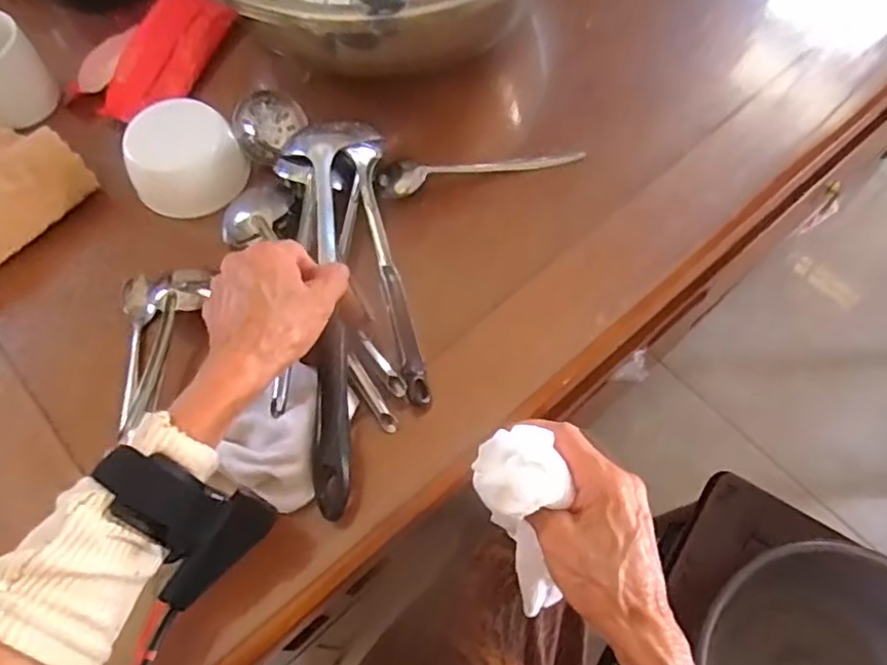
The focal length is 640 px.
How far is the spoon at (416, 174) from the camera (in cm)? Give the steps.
Opposite edges: (380, 193), (585, 152)
True span across the view ≈ 17.5 cm
Span in the image = sqrt((585 - 380)^2 + (193 - 152)^2) = 209 px
Distance from the camera = focal length * true span / span in the image = 640 * 17.5 / 209 = 53.6 cm
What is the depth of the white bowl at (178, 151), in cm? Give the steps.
Opposite edges: (123, 162), (249, 162)
True span across the view ≈ 10.2 cm
Span in the image = 249 - 123 = 126 px
Distance from the camera = focal length * true span / span in the image = 640 * 10.2 / 126 = 51.8 cm
